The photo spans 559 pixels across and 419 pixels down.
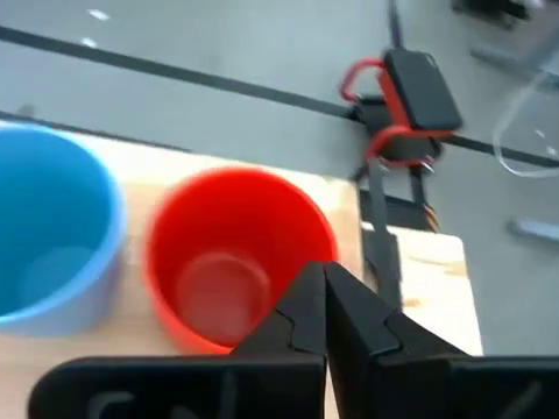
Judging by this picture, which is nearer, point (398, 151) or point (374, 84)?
point (398, 151)

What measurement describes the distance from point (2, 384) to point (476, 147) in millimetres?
2288

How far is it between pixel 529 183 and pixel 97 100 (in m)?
2.206

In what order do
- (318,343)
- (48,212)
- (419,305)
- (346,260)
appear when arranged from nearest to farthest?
(318,343) < (48,212) < (346,260) < (419,305)

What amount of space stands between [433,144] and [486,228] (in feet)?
1.615

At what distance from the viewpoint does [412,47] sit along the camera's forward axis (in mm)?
2260

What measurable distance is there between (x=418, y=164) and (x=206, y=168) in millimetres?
1757

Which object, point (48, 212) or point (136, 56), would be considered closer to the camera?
point (48, 212)

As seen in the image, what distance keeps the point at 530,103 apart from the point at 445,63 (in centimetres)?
62.7

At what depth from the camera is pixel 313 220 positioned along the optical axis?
0.640 ft

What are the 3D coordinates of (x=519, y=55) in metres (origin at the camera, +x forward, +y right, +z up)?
(2.558, 1.682, 1.078)

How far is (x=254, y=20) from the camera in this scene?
198.0 cm

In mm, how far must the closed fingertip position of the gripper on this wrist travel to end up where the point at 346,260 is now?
177

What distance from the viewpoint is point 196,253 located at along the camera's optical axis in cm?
24.5

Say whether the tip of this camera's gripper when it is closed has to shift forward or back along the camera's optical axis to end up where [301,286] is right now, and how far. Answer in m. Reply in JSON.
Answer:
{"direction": "back", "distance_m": 0.022}

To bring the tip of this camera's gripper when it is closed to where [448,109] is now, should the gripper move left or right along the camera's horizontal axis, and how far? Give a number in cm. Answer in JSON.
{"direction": "right", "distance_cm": 67.1}

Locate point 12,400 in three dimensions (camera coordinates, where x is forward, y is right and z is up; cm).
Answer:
(19.8, -13.9, -10.0)

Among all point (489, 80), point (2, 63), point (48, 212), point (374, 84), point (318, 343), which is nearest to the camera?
point (318, 343)

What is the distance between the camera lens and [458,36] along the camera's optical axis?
2.464 metres

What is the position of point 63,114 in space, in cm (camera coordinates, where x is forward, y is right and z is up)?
(144.9, -81.9, 36.0)

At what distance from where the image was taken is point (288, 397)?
0.119 feet

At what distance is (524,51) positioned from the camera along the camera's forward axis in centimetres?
260.1

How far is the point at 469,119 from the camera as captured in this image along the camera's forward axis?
2.127 m

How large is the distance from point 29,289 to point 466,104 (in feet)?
7.915

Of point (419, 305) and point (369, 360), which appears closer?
point (369, 360)

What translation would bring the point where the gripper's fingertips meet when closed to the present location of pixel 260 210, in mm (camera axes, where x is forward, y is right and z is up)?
(107, -25, 19)

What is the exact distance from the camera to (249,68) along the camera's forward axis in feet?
5.941
